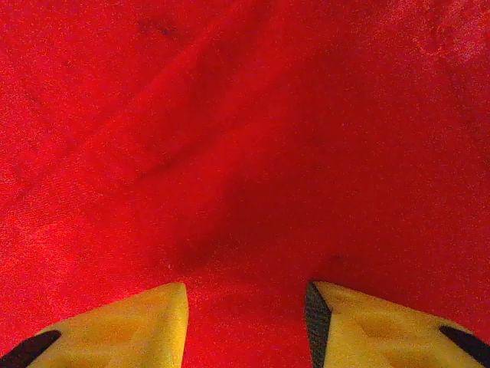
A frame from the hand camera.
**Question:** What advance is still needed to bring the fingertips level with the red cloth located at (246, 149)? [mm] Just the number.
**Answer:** 9

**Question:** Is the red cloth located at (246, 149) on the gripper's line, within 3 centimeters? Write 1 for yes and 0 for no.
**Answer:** 0

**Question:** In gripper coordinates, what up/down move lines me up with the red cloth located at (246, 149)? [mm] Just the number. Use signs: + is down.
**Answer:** -45

